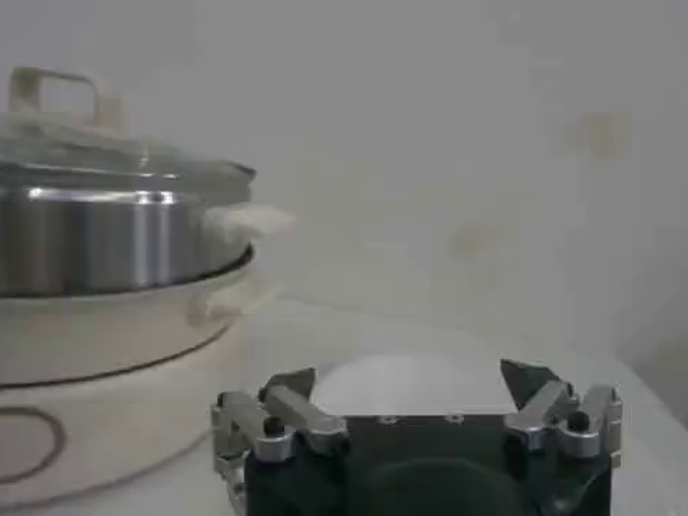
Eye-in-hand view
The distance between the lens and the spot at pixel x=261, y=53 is 69.5 centimeters.
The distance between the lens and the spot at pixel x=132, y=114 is 75.2 centimeters.
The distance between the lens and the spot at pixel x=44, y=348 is 28.3 centimeters.
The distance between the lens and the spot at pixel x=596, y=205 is 63.2 centimeters.
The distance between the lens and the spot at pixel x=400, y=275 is 70.9 centimeters.
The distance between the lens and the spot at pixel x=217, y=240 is 33.8 centimeters.
